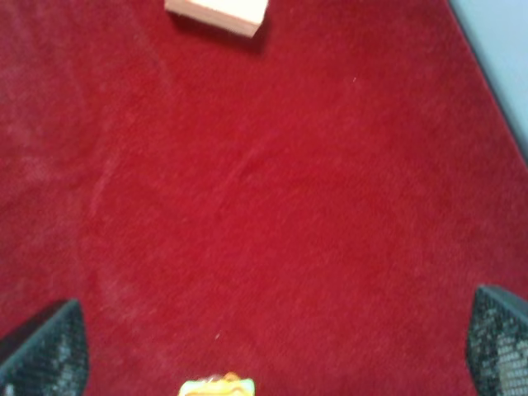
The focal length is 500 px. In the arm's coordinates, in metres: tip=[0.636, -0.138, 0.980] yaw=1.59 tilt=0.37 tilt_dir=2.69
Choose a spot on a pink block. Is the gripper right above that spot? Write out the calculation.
Pink block: at (216, 12)
Going straight down, the gripper lands at: (208, 221)
Offset right in the image ~ 0.006 m
Offset up in the image ~ 0.145 m
Image right, in the arm's axes = (cos(yaw), sin(yaw)) = (cos(1.59), sin(1.59)) = (-0.019, 1.000)
Image up, in the arm's axes = (-sin(yaw), cos(yaw)) = (-1.000, -0.019)
Move = offset right * image right + offset up * image up = 0.006 * (-0.019, 1.000) + 0.145 * (-1.000, -0.019) = (-0.145, 0.003) m
Target = tip + move = (0.636, -0.138) + (-0.145, 0.003) = (0.491, -0.135) m
Distance to move = sqrt((-0.145)**2 + 0.003**2) = 0.145 m
Lined up (within 0.02 m)? 0.145 >= 0.02, so no
